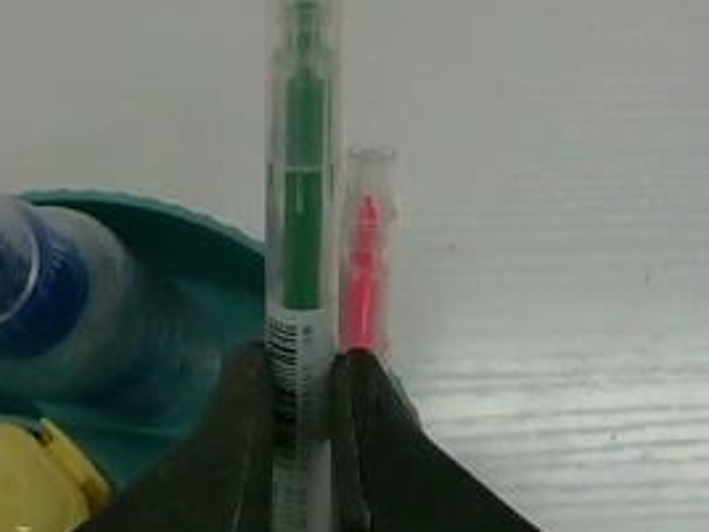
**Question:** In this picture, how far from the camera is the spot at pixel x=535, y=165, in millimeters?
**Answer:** ~284 millimeters.

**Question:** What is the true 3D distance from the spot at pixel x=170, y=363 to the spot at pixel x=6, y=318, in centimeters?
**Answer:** ~5.0 centimeters.

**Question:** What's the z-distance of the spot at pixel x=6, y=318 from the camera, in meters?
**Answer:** ~0.146 meters.

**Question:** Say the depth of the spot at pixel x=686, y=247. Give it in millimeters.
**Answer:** ~276 millimeters.

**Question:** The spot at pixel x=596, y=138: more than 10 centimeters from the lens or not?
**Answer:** Yep.

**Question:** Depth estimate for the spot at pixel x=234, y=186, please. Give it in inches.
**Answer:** ~11.4 inches.

